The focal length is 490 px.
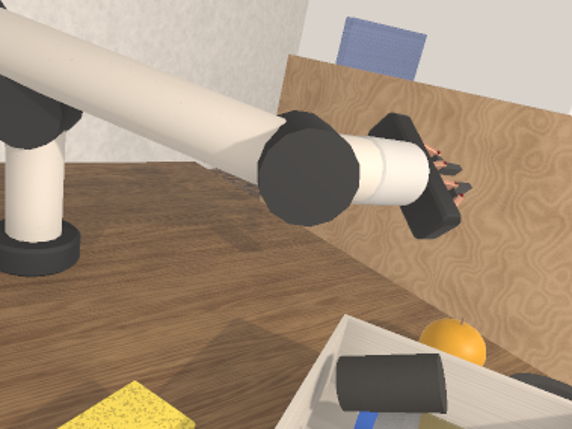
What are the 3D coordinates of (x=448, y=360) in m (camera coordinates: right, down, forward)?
(0.135, 0.123, 0.427)

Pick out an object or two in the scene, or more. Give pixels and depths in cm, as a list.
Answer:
- cylinder (391, 384): 35.6 cm

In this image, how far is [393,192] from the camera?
48.1 cm

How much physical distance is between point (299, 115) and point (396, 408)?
9.74 inches

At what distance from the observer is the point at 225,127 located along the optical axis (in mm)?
415

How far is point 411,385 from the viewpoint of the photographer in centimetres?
35.1

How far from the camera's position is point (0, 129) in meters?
0.474

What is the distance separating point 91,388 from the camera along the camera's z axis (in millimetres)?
394

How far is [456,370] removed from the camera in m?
0.427

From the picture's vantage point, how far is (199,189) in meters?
0.946

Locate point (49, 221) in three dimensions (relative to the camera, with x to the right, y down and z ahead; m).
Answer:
(-0.271, 0.008, 0.538)

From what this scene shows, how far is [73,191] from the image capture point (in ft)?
2.628
